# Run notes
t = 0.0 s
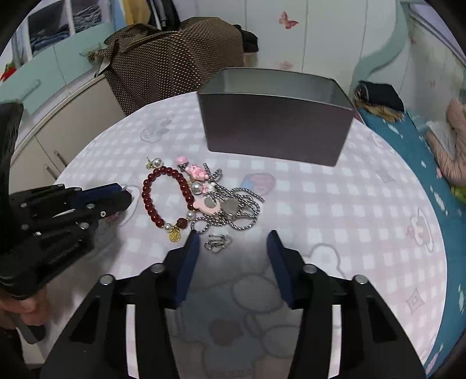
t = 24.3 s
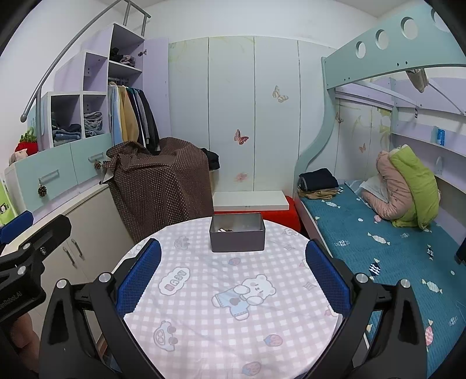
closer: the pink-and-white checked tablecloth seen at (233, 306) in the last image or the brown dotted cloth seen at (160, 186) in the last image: the pink-and-white checked tablecloth
